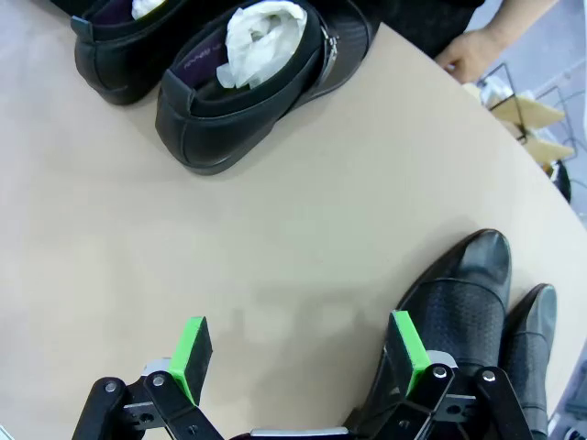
the point at column 296, row 367 distance from lens: 25 centimeters.
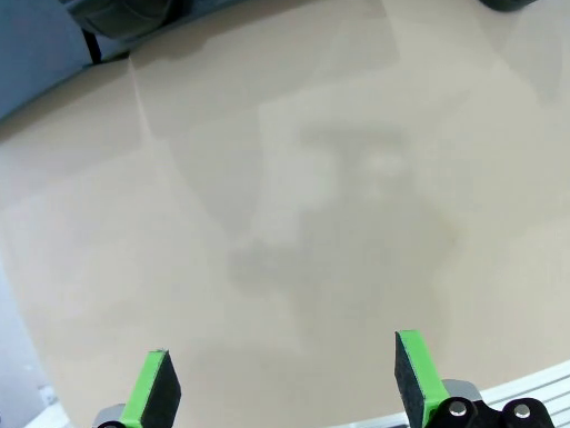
the point at column 168, row 43 distance from lens: 33 centimeters.
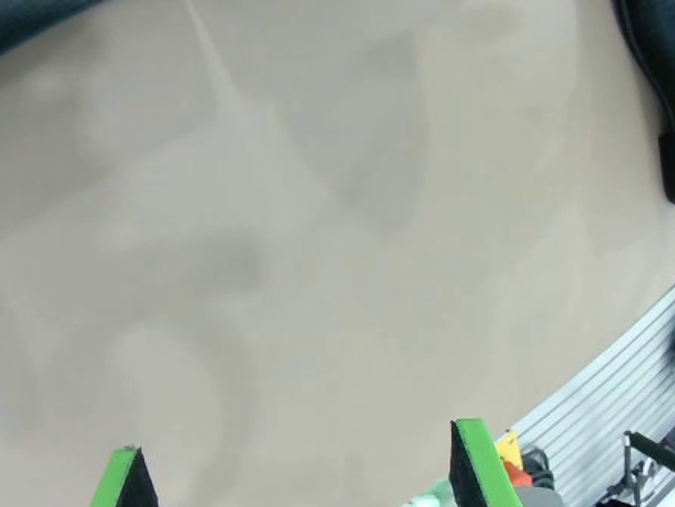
the point at column 601, row 148 distance from lens: 36 centimeters.
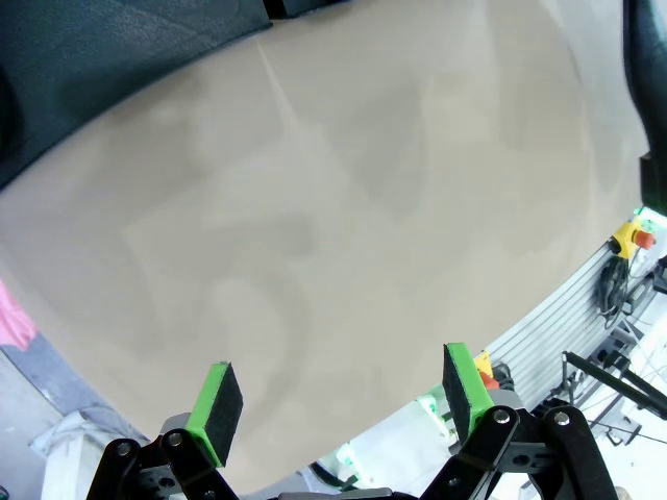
the point at column 38, row 185 distance from lens: 19 centimeters.
